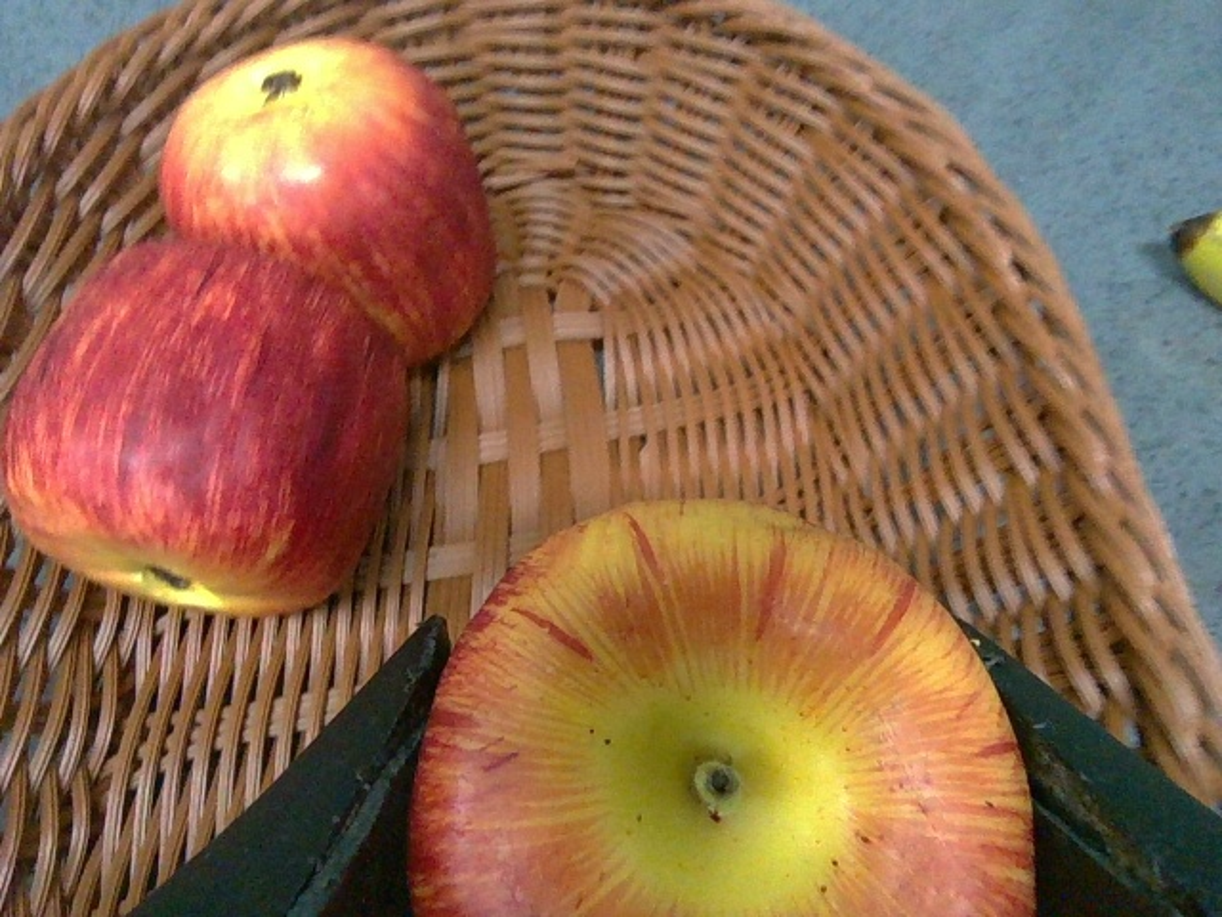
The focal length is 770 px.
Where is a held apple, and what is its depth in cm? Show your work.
Position in the image: (718, 736)
Edge pixels: (434, 708), (1003, 708)
Size in the image = 1003 − 434 = 569 px
Physical size ≈ 5.5 cm
Distance = focal length × physical size / size in the image = 770 × 5.5 / 569 = 7.4 cm
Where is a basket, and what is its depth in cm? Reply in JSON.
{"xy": [802, 325], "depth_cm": 20.7}
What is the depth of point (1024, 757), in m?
0.073
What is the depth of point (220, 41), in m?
0.179
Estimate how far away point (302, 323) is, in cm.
13.4
